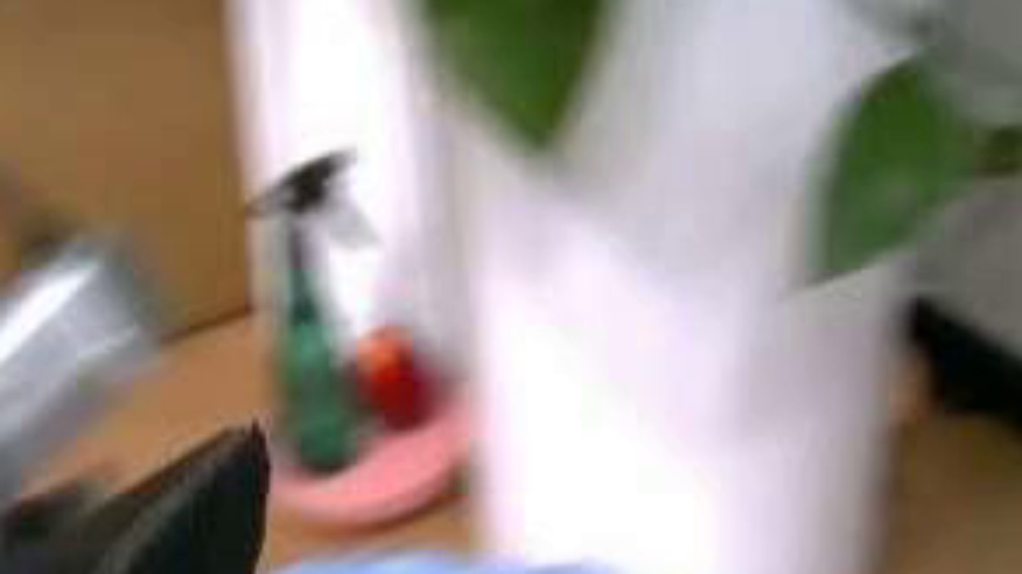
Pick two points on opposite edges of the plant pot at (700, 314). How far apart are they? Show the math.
Physical size ≈ 31.9 cm
Endpoints: (471, 311), (898, 318)
Size in pixels = sqrt((898 - 471)^2 + (318 - 311)^2) = 427 px
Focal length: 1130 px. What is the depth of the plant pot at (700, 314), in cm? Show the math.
Distance = focal length * physical size / size in pixels = 1130 * 31.9 / 427 = 84.4 cm
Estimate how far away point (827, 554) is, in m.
0.880
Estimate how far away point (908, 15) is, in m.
0.711
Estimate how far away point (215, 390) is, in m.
1.230
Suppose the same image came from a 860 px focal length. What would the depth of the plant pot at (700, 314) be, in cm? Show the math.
Distance = focal length * physical size / size in pixels = 860 * 31.9 / 427 = 64.2 cm
